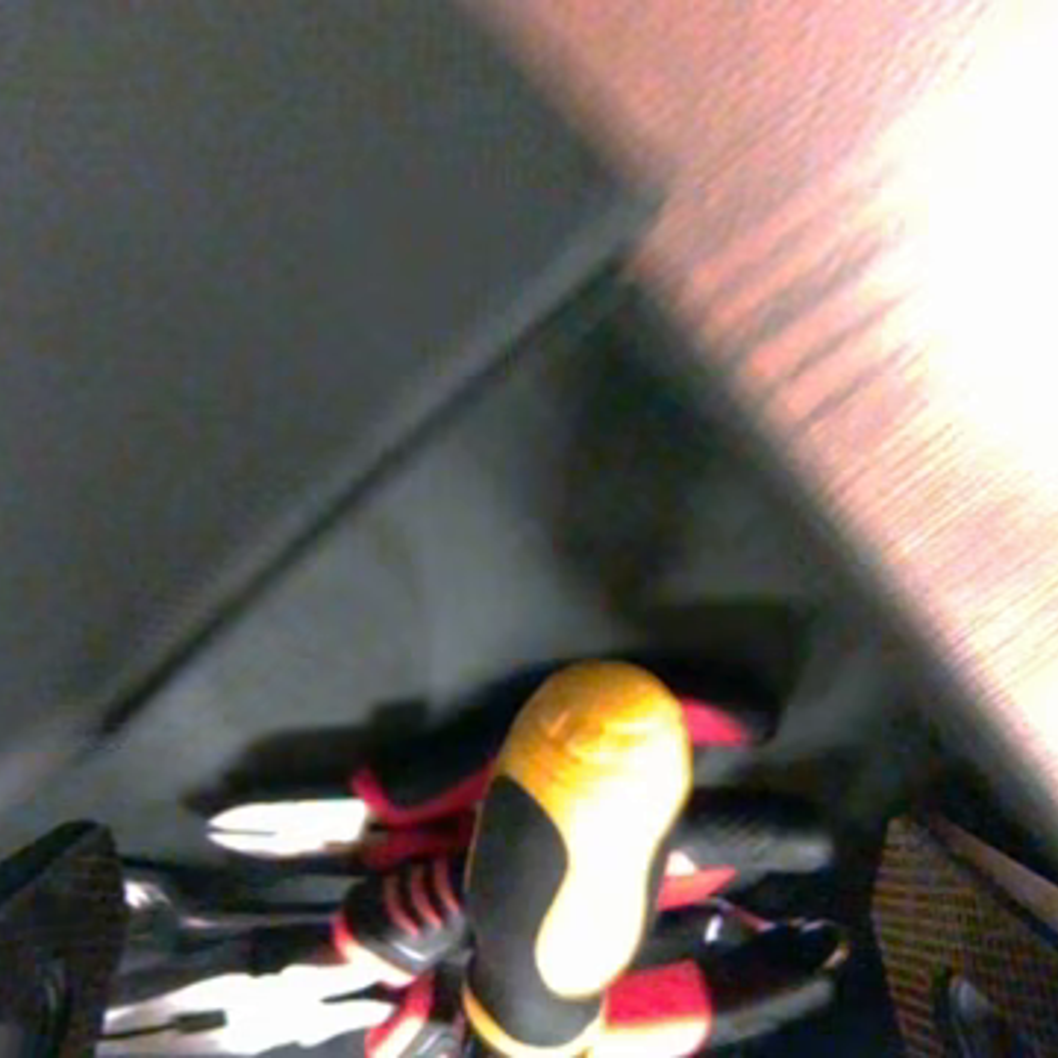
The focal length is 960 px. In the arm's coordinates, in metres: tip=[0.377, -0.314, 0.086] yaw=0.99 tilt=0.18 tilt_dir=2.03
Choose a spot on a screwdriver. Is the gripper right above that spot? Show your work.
Screwdriver: at (586, 792)
Spot straight below the gripper: (460, 572)
Error right in the image ≈ 0.014 m
Error up in the image ≈ -0.011 m
Image right, in the arm's axes = (cos(yaw), sin(yaw)) = (cos(0.99), sin(0.99)) = (0.549, 0.836)
Image up, in the arm's axes = (-sin(yaw), cos(yaw)) = (-0.836, 0.549)
Move = error right × image right + error up × image up = 0.014 × (0.549, 0.836) + (-0.011) × (-0.836, 0.549) = (0.017, 0.006) m
Target = tip + move = (0.377, -0.314) + (0.017, 0.006) = (0.394, -0.308) m
Distance to move = √(0.017² + 0.006²) = 0.018 m
Lined up (within 0.02 m)? 0.018 < 0.02, so yes
